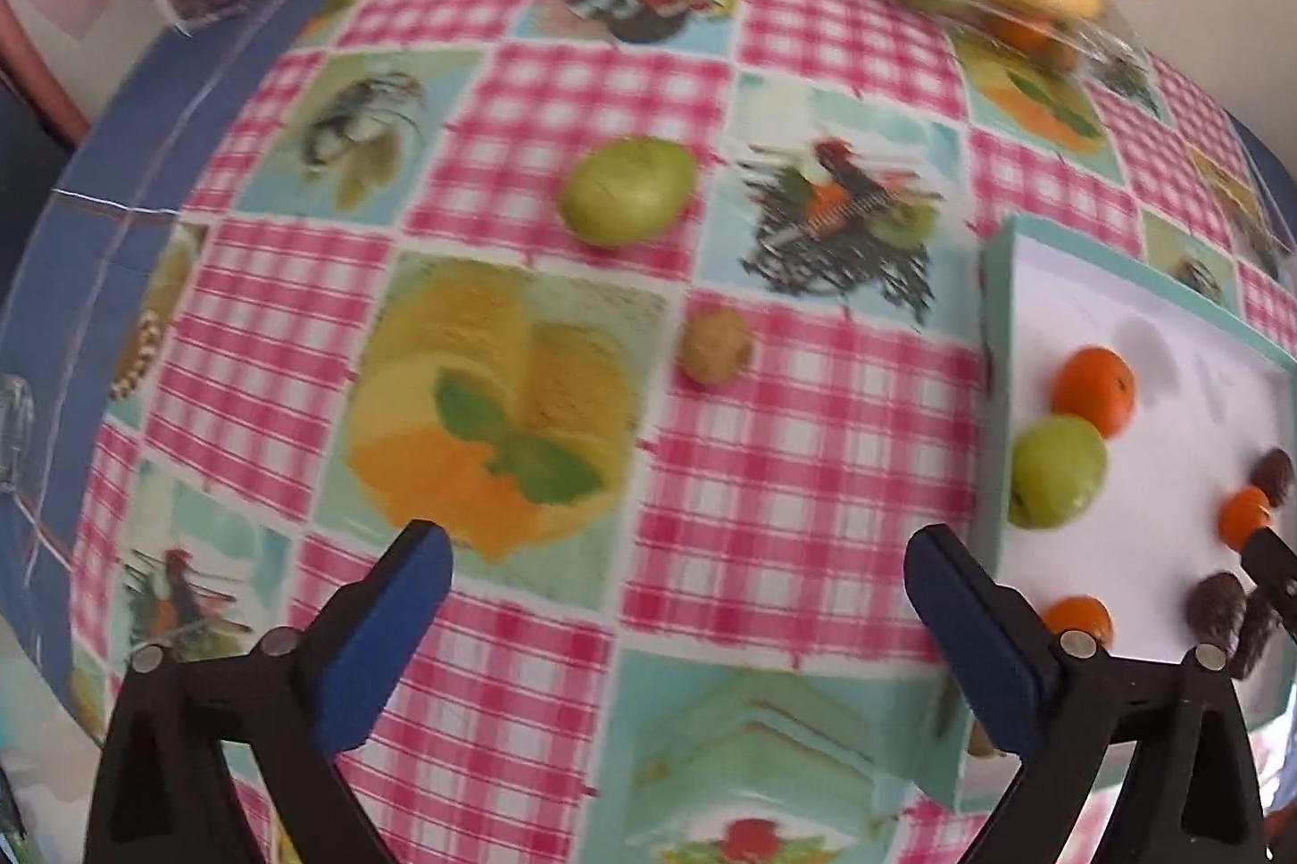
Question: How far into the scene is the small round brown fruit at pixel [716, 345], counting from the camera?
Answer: around 174 millimetres

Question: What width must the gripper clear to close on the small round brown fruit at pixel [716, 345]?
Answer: around 24 millimetres

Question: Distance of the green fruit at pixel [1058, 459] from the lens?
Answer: around 149 millimetres

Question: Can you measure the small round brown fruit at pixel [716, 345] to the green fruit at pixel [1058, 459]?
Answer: around 124 millimetres

